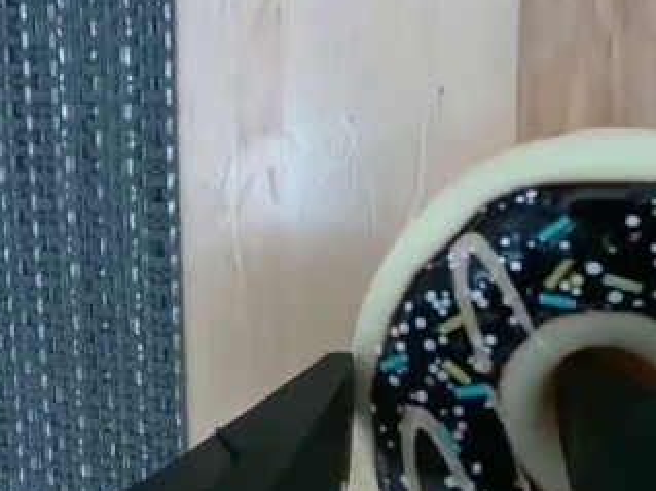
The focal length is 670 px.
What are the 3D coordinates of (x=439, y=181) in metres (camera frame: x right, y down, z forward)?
(0.021, -0.012, 0.121)

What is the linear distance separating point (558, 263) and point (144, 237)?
0.268 feet

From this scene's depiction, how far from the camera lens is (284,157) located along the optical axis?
127 mm

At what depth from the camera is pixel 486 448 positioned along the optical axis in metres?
0.09

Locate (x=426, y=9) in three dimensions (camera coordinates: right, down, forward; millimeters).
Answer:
(18, -42, 119)

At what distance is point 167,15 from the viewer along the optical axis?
129 mm

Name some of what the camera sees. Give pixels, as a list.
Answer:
- chocolate-iced toy ring donut [642,376]

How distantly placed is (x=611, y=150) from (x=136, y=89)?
0.09 meters

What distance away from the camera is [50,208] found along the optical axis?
13.9cm

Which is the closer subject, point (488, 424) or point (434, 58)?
point (488, 424)

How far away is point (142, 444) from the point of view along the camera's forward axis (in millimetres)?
140

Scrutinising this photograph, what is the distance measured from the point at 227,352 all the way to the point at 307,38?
0.203ft

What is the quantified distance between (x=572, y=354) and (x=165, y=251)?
0.08 metres

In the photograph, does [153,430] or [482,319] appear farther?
[153,430]

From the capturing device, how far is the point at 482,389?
3.65 inches

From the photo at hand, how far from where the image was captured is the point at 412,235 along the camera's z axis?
0.371ft

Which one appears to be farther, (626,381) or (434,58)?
(434,58)

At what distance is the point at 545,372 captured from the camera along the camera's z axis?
0.09 metres
